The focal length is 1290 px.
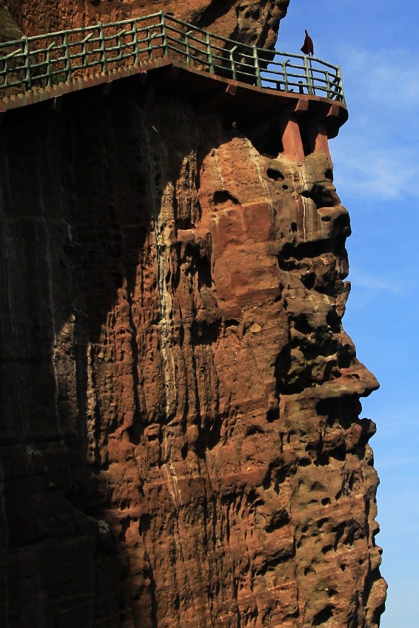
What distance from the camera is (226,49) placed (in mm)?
29940

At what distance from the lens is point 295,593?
2744cm

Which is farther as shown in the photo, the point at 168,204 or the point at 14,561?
the point at 168,204

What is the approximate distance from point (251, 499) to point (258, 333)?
3534 mm

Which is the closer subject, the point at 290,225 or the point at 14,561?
the point at 14,561

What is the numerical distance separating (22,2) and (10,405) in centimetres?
977

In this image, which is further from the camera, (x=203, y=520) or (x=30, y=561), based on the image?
(x=203, y=520)

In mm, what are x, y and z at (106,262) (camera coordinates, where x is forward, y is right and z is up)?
(25537, -2046, 1019)

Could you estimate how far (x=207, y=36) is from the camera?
29.0 metres

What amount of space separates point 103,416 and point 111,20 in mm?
10171

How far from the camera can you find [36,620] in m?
21.8

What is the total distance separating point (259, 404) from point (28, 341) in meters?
6.61

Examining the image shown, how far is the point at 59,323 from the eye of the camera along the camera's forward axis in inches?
935

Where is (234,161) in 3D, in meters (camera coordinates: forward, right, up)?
(28.72, 0.56, 3.42)

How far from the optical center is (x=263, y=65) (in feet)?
98.2

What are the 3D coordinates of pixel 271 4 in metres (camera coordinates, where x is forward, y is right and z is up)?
(31.08, 1.51, 7.58)

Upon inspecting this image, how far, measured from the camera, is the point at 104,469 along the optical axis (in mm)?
24429

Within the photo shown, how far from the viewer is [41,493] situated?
74.1 feet

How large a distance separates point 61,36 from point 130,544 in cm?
1100

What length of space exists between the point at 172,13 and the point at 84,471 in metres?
11.6

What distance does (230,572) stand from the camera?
87.6 ft
